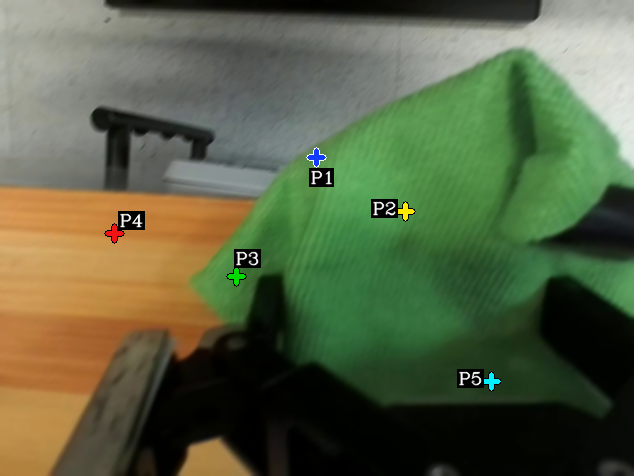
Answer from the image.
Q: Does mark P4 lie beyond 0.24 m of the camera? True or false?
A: False
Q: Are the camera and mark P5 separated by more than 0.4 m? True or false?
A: False
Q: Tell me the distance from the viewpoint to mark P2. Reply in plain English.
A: Roughly 0.146 m.
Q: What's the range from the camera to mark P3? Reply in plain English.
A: 0.158 m or so.
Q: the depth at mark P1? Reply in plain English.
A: Somewhere near 0.145 m.
